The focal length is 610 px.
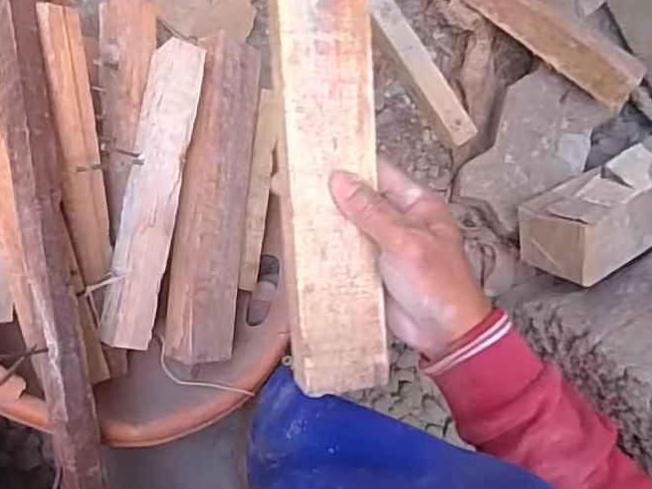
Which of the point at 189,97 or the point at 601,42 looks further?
the point at 601,42

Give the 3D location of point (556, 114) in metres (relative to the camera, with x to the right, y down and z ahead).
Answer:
(0.252, -0.144, 0.727)

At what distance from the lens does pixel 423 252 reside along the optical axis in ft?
1.22

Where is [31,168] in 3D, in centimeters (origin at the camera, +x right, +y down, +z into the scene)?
(-23.9, -6.2, 47.0)

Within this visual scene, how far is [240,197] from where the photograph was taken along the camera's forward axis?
60.3 centimetres

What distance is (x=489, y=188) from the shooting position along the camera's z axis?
0.71 m

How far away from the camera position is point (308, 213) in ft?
1.30

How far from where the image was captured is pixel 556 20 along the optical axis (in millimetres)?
684

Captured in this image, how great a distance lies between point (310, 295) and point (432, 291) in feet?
0.25

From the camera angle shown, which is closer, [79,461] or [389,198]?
[389,198]

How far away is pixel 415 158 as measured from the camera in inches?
29.47

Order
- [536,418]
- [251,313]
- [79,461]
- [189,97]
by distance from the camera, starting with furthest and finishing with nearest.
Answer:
1. [251,313]
2. [189,97]
3. [79,461]
4. [536,418]

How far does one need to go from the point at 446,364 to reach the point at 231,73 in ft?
1.15

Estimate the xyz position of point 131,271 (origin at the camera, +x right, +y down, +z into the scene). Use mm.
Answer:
(-172, 24, 522)

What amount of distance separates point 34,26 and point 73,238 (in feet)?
0.60

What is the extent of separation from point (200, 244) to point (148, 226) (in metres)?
0.05

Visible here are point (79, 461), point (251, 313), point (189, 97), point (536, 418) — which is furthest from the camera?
point (251, 313)

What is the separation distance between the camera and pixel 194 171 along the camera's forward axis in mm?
570

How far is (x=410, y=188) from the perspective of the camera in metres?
0.41

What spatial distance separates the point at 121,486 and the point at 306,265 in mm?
441

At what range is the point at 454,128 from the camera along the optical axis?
2.346 feet

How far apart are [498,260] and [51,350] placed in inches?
20.37

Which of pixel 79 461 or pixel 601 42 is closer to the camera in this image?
pixel 79 461
